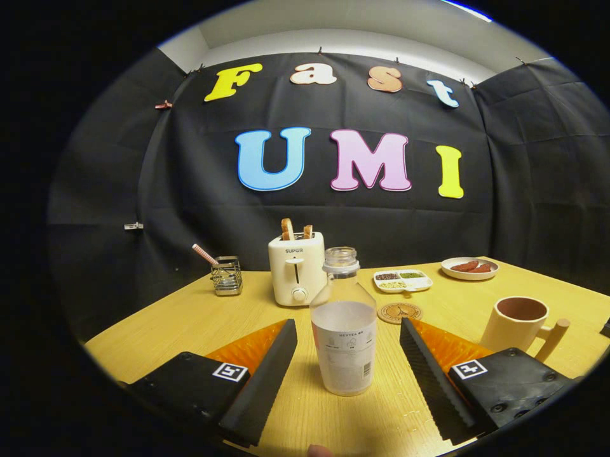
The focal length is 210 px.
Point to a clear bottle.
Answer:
[344,330]

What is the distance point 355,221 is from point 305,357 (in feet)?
2.00

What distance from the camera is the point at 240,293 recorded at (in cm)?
55.0

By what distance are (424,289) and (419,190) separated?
0.53 m

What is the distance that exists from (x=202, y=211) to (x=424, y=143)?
1034 millimetres

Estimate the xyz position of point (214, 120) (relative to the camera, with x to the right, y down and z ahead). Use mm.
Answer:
(-459, -570, 783)

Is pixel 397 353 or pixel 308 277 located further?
pixel 308 277

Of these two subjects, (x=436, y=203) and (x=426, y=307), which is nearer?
(x=426, y=307)

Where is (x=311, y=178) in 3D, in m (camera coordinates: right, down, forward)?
(0.017, -0.222, 0.781)

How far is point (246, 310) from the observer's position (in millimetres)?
443

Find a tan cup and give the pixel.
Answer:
(518, 325)

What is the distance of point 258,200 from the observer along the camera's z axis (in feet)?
2.59

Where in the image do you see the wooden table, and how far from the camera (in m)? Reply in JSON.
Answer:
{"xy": [193, 324], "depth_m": 0.367}

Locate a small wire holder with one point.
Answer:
(226,275)

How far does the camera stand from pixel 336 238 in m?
0.79

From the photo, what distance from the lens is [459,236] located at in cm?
79.1

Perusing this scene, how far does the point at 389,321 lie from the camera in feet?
1.13

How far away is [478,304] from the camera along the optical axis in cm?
31.2

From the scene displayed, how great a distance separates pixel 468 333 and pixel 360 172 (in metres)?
0.72

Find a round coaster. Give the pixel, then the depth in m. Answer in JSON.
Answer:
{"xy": [399, 312], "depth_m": 0.370}

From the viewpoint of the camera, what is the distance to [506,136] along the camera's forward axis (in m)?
0.65

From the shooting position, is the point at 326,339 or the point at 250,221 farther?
the point at 250,221

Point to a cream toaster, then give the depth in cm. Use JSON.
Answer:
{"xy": [296, 269], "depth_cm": 42.3}
